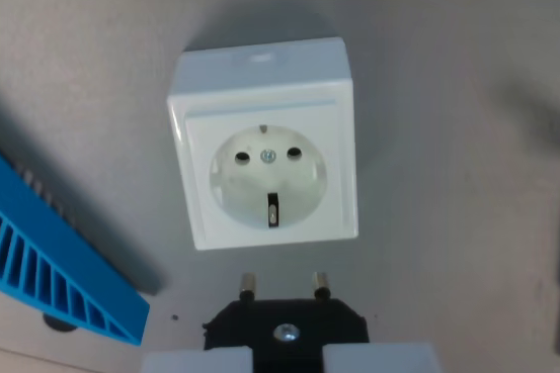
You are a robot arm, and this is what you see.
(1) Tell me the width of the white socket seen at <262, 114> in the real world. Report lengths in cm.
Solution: 5.7 cm.
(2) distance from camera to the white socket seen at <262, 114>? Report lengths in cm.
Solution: 18.8 cm.
